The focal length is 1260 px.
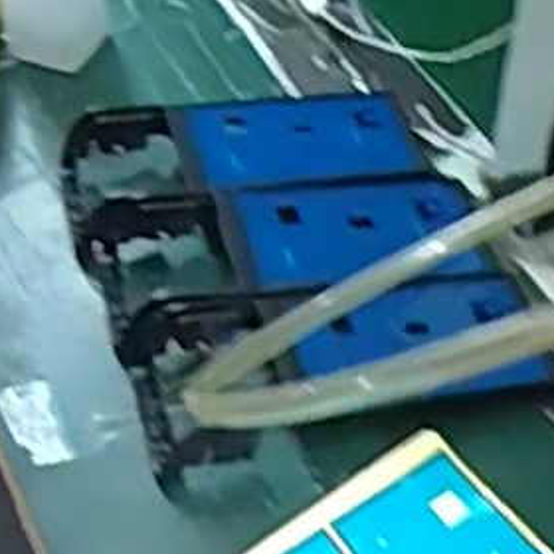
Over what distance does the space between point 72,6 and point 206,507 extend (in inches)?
14.66

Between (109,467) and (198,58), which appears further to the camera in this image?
(198,58)

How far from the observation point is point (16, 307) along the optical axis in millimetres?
713

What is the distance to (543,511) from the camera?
2.035ft

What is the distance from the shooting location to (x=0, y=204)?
76.0 cm

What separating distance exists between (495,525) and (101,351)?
227mm

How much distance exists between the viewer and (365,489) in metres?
0.618

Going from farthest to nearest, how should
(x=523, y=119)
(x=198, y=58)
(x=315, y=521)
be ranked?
(x=198, y=58) → (x=523, y=119) → (x=315, y=521)

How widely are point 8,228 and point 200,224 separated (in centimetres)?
11.6

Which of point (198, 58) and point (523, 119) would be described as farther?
point (198, 58)

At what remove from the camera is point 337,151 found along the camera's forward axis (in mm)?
763

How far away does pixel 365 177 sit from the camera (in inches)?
29.29

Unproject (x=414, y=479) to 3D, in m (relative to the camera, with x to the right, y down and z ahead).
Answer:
(0.068, 0.100, 0.621)

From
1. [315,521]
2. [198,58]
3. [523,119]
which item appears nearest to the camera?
[315,521]

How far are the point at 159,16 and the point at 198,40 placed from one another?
0.126 feet

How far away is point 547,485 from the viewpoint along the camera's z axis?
0.628 meters

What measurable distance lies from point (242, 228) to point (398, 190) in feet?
0.317

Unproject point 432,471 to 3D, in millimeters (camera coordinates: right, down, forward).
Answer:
(77, 96, 624)

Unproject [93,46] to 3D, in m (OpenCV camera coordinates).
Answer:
(-0.126, -0.158, 0.866)

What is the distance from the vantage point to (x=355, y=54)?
86.2 cm

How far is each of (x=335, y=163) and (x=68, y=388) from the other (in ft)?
0.707

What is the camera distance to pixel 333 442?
2.069 ft
